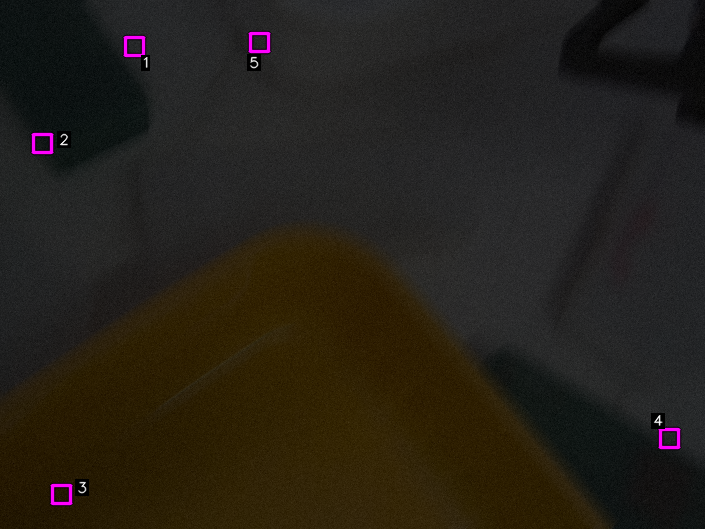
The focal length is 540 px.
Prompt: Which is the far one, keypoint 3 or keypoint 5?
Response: Between keypoint 3 and keypoint 5, the object deeper in the scene is keypoint 5.

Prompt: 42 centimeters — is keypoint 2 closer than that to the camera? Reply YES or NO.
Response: YES

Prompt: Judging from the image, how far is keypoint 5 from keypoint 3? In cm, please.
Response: The distance separating keypoint 5 and keypoint 3 is roughly 27 centimeters.

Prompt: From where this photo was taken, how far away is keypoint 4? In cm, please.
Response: In this image, the depth of keypoint 4 is roughly 34 centimeters.

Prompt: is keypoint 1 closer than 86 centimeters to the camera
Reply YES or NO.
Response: YES

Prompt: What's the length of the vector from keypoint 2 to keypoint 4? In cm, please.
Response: The distance of keypoint 2 from keypoint 4 is about 40 centimeters.

